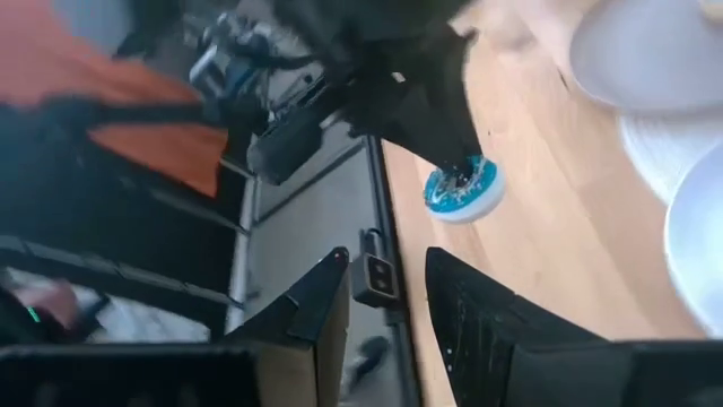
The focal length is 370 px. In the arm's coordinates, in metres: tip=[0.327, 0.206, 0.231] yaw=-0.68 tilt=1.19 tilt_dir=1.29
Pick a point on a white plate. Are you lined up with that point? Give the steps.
White plate: at (694, 219)
Where the gripper would land if lowered vertically: (618, 388)
Offset right in the picture ≈ 0.085 m
Offset up in the picture ≈ 0.089 m
Picture right, in the arm's axes = (cos(yaw), sin(yaw)) = (cos(-0.68), sin(-0.68)) = (0.778, -0.629)
Picture up, in the arm's axes = (-sin(yaw), cos(yaw)) = (0.629, 0.778)
Move = offset right × picture right + offset up × picture up = 0.085 × (0.778, -0.629) + 0.089 × (0.629, 0.778) = (0.122, 0.016) m
Target = tip + move = (0.327, 0.206) + (0.122, 0.016) = (0.449, 0.222) m
Length of the move = √(0.122² + 0.016²) = 0.123 m
Lined up (within 0.02 m)? 0.123 ≥ 0.02, so no
